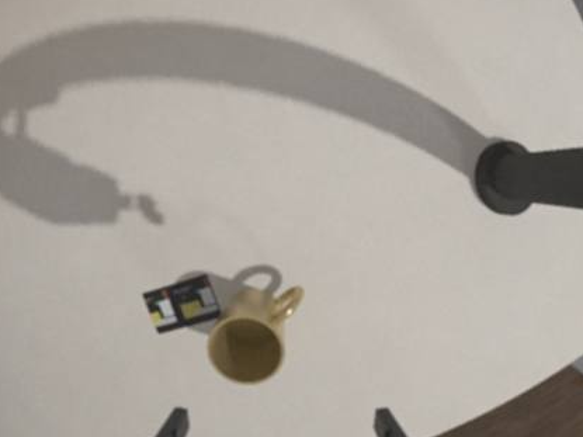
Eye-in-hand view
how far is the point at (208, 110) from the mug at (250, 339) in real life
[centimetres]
26.1 cm
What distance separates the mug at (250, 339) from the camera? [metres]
0.387 m
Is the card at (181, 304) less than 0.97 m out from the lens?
Yes
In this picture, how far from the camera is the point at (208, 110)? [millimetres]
372 mm
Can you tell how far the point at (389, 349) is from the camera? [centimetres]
39.5 cm
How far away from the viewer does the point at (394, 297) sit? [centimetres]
39.0 cm
